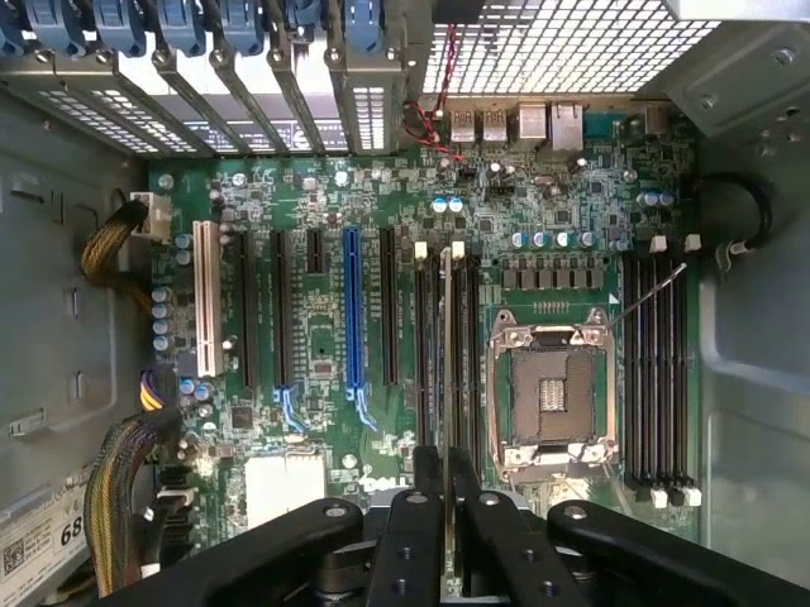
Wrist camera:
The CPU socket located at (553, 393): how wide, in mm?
76 mm

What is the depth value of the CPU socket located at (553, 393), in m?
0.293 m

